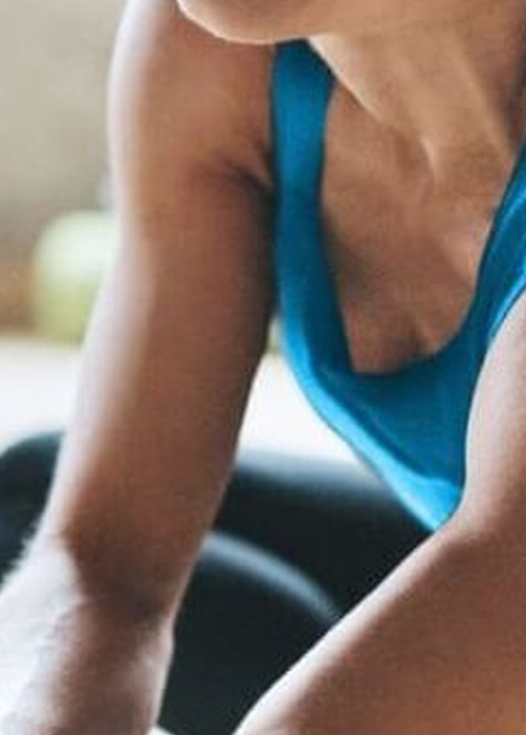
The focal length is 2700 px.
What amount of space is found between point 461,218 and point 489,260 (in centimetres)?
9

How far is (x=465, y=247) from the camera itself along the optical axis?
49.3 inches

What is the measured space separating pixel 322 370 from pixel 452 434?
0.08m

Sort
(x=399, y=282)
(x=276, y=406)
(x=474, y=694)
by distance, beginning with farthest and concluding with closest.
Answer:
1. (x=276, y=406)
2. (x=399, y=282)
3. (x=474, y=694)

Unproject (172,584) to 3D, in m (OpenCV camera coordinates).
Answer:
(-0.04, 0.11, 1.33)

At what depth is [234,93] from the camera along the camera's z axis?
131cm

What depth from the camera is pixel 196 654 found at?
148 centimetres

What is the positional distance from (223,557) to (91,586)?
0.63 feet

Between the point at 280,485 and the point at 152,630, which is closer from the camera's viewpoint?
the point at 152,630

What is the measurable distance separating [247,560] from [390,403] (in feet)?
0.80

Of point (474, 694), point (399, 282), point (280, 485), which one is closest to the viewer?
point (474, 694)

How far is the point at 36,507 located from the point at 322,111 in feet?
1.24

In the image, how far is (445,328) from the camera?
4.15ft

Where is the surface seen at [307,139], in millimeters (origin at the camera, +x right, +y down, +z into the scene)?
(21, -110, 1298)

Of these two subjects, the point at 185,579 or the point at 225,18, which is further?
the point at 185,579

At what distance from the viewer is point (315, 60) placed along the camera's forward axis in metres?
1.29

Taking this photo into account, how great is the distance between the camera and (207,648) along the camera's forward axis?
1.47 metres

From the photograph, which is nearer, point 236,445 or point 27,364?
point 236,445

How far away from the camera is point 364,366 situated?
4.25 feet

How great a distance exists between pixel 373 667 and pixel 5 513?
609 mm

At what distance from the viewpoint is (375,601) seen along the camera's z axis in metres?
1.03

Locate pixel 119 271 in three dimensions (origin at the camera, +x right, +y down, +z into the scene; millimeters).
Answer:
(-72, -48, 1353)

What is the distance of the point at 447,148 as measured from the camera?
125 centimetres
